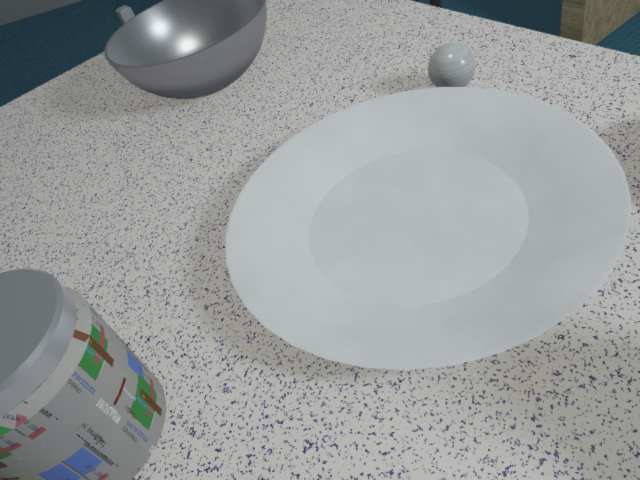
Which has more distance from the camera: the bowl located at (186, 36) or the plate located at (428, 228)?

The bowl

What's the distance to the ball located at (451, 65) from the camera position?

17.3 inches

For this image, is pixel (66, 175) less than 10 inches away from the camera?

No

Of pixel (482, 192) and pixel (101, 382), which lies nearer to the camera?

Pixel (101, 382)

Estimate the real-world distance between pixel (579, 282) and the bowl located at (186, 36).

20.7 inches

